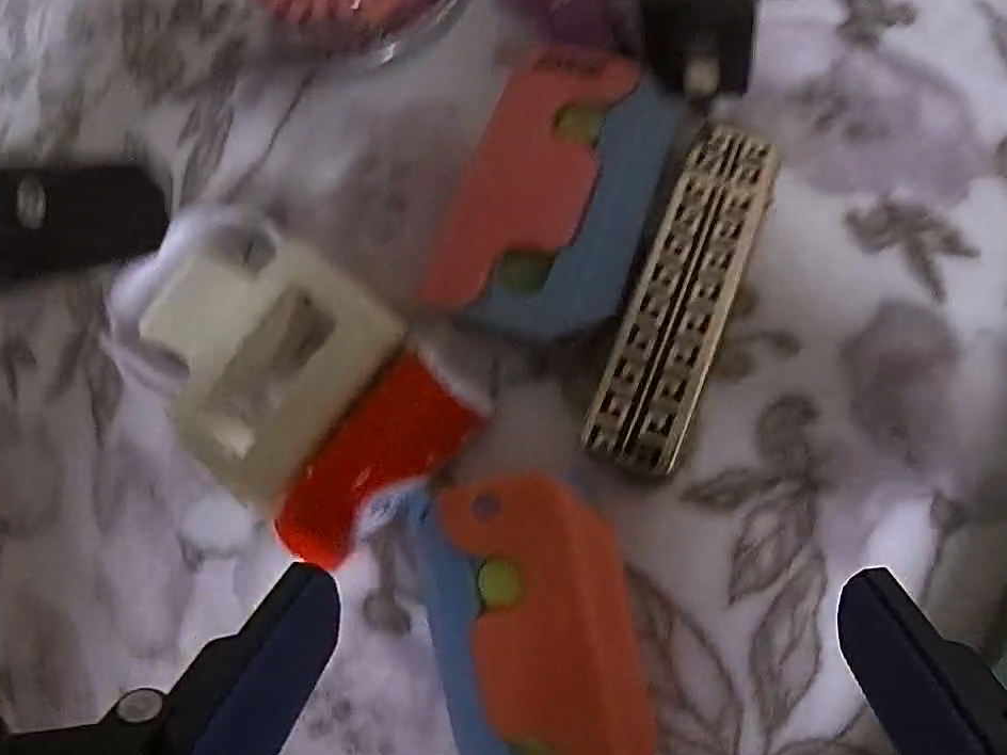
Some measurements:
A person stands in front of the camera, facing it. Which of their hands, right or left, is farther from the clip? left
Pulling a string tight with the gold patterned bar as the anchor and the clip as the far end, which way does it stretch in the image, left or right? left
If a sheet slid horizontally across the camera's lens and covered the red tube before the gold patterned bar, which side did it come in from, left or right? left
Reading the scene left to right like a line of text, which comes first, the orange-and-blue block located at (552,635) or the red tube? the red tube
